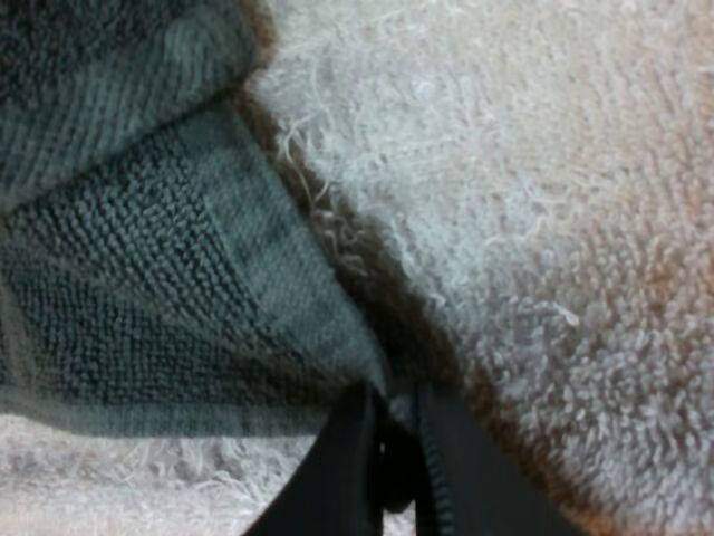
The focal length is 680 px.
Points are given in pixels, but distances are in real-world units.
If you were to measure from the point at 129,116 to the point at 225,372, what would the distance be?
0.055m

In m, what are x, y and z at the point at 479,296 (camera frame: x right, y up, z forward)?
(0.020, -0.003, 0.121)

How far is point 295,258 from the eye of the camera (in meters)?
0.133

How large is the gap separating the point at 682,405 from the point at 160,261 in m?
0.100

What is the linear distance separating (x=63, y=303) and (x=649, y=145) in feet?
0.402

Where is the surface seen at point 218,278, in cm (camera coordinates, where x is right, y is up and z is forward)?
(-2.9, 0.0, 13.6)

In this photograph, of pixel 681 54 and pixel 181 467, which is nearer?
pixel 681 54

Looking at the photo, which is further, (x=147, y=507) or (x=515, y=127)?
(x=147, y=507)

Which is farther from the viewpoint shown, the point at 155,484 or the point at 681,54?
the point at 155,484

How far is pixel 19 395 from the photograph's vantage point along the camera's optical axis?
0.156 metres

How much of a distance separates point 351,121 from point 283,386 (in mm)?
54

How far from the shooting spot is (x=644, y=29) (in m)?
0.104

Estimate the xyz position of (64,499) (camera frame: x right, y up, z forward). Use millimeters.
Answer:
(-74, -54, 168)

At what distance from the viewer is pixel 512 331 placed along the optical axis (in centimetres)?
12.0

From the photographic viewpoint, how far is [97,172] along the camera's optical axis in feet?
0.457

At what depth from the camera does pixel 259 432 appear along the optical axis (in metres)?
0.139

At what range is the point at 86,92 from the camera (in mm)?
136

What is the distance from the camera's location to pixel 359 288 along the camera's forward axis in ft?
0.427

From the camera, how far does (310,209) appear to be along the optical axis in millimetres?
132

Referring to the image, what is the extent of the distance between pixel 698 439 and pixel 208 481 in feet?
0.323

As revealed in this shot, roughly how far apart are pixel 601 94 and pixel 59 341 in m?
0.120
